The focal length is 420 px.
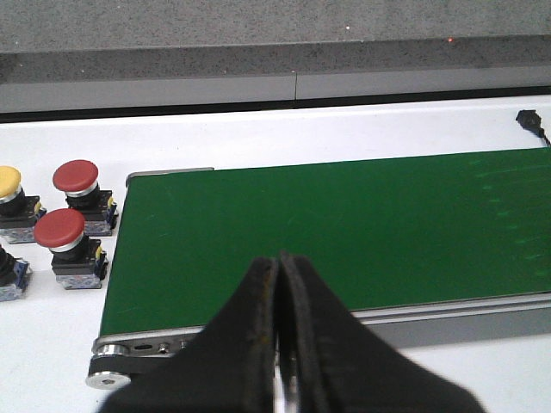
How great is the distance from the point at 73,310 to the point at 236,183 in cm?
17.6

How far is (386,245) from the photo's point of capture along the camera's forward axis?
33.0cm

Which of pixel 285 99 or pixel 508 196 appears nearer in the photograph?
pixel 508 196

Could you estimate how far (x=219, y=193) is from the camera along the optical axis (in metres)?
0.369

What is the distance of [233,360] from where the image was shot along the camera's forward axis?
0.214 ft

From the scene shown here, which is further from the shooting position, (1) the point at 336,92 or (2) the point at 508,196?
(1) the point at 336,92

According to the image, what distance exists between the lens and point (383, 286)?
306 mm

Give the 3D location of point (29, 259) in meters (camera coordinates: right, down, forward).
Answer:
(-0.232, 0.068, 0.400)

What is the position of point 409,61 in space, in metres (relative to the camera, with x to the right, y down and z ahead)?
(0.163, -0.155, 0.521)

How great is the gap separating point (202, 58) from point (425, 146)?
287 mm

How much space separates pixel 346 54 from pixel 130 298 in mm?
368

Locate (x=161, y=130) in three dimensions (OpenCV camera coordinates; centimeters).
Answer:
(-14.5, -7.2, 53.4)

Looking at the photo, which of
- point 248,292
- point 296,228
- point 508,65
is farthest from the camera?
point 508,65

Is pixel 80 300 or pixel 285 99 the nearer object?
pixel 80 300

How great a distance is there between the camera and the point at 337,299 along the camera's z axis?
90mm

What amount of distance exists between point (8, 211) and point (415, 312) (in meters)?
0.354

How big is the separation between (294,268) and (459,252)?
26.1cm

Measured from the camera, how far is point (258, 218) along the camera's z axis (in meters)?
0.349

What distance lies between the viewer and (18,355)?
33.7 centimetres

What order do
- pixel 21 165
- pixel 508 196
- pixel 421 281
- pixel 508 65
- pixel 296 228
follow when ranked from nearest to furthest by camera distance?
pixel 421 281 → pixel 296 228 → pixel 508 196 → pixel 21 165 → pixel 508 65

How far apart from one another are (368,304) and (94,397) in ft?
0.705

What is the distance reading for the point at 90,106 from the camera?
1.793 feet

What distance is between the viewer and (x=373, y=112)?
22.02 inches
